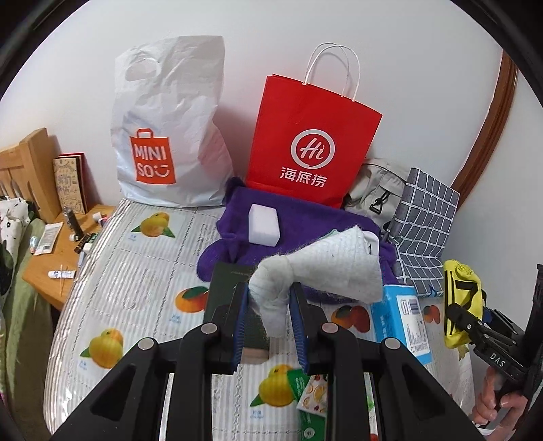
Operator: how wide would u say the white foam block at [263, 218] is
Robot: 0.053 metres
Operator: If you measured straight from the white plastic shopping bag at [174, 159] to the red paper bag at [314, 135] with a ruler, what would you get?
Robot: 0.244 metres
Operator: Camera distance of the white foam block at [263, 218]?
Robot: 0.375 metres
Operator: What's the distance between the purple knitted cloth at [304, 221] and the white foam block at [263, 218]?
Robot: 0.111 metres
